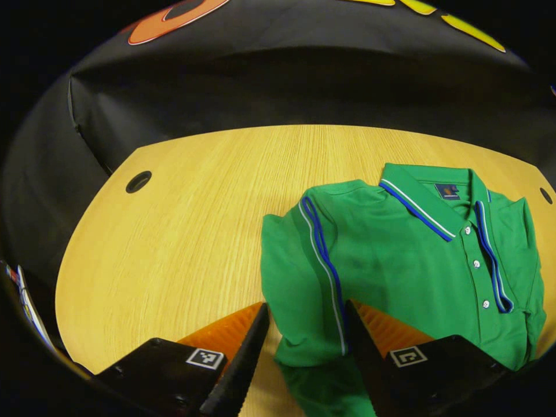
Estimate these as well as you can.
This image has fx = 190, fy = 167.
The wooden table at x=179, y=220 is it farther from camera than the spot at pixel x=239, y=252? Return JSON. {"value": true}
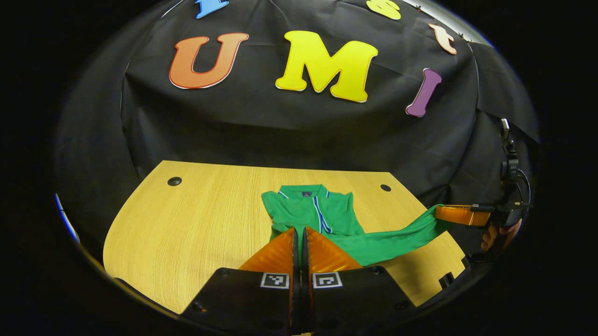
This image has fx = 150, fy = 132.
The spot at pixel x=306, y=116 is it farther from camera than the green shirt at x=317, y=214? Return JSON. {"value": true}
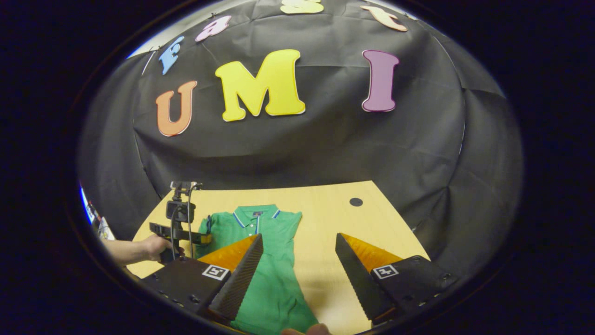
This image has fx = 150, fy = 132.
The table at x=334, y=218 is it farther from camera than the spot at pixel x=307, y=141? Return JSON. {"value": false}
